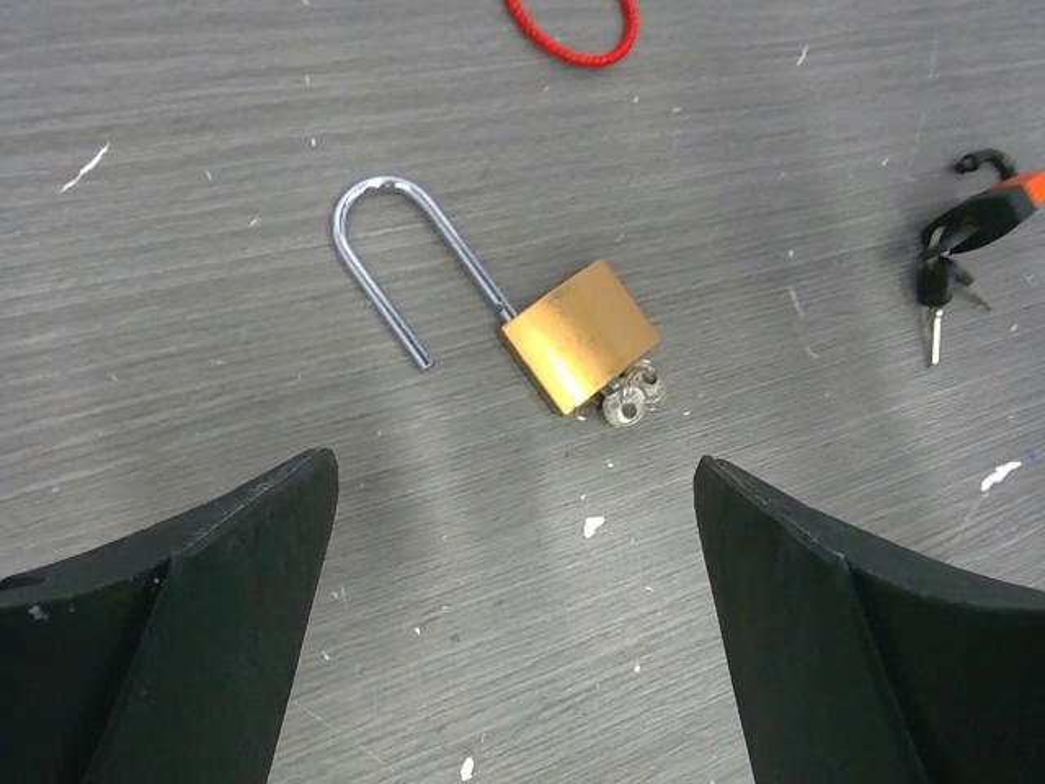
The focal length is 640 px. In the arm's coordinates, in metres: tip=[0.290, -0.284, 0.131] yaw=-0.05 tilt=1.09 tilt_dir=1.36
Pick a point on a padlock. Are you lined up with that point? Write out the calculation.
Padlock: pixel (582, 342)
Spot straight below the gripper: (432, 487)
Error right in the image ≈ 0.056 m
Error up in the image ≈ 0.059 m
Image right, in the arm's axes = (cos(yaw), sin(yaw)) = (cos(-0.05), sin(-0.05)) = (0.999, -0.050)
Image up, in the arm's axes = (-sin(yaw), cos(yaw)) = (0.050, 0.999)
Move = error right * image right + error up * image up = 0.056 * (0.999, -0.050) + 0.059 * (0.050, 0.999) = (0.059, 0.056) m
Goal = tip + move = (0.290, -0.284) + (0.059, 0.056) = (0.349, -0.228) m
Distance to move = sqrt(0.059^2 + 0.056^2) = 0.081 m
Lined up (within 0.02 m)? 0.081 >= 0.02, so no
